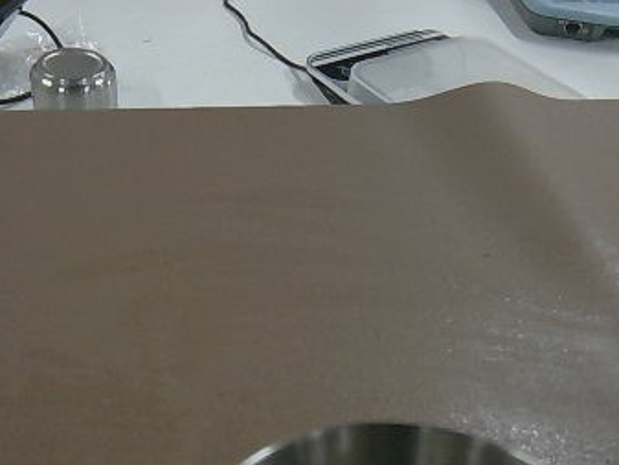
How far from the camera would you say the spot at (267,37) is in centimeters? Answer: 77.7 cm
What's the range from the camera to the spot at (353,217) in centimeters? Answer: 39.4 cm
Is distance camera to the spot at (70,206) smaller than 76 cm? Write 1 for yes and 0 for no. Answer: 1
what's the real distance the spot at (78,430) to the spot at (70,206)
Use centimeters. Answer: 12.8 cm
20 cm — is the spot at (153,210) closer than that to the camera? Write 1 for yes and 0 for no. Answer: 0
